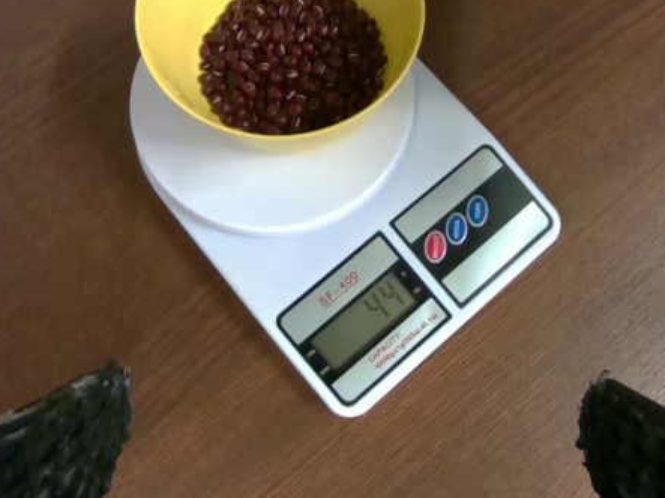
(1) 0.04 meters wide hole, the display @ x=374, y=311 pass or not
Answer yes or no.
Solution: Yes.
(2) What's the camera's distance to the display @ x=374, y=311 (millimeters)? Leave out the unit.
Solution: 239
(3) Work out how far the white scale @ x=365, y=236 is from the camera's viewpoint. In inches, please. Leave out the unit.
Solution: 9.6
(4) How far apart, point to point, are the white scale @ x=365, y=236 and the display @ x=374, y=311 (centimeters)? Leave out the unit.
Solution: 3.7
